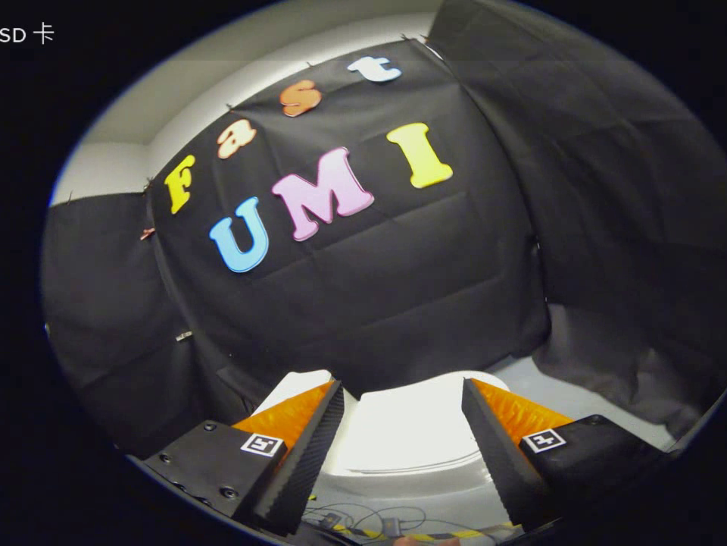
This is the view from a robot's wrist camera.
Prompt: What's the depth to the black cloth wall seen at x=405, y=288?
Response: around 98.6 cm

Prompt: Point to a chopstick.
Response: I'd need a view that shows the chopstick, and this one doesn't.

